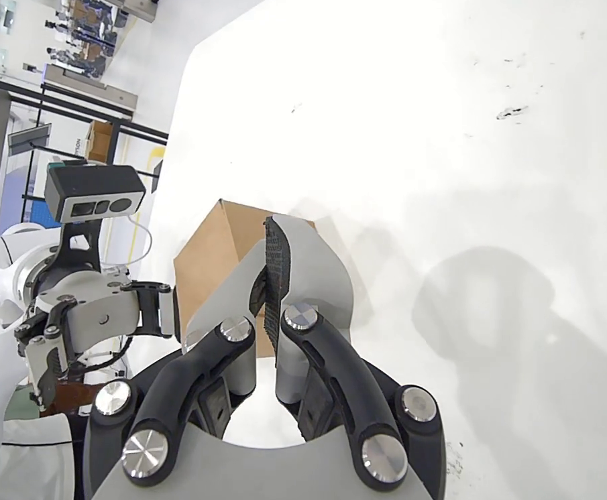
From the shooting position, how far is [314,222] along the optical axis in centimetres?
25.2

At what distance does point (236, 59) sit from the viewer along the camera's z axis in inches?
15.75

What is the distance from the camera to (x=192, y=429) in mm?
64

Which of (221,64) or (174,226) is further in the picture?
(174,226)

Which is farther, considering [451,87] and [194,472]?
[451,87]

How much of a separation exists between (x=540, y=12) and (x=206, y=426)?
21.2 centimetres

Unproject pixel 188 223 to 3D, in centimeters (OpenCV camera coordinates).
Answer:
(-17.2, -3.6, 45.7)

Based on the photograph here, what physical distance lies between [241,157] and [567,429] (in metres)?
0.337

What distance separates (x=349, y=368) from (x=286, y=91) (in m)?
0.288

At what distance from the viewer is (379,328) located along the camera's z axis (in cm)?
19.5

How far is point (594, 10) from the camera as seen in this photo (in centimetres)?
12.7

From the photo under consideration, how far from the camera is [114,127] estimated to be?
3.716ft

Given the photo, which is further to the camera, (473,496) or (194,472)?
(473,496)

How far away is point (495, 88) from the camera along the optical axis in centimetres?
15.7

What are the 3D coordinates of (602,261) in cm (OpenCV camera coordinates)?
(11.1, 0.5, 12.2)

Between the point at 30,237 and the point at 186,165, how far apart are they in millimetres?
235

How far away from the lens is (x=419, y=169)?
0.610ft
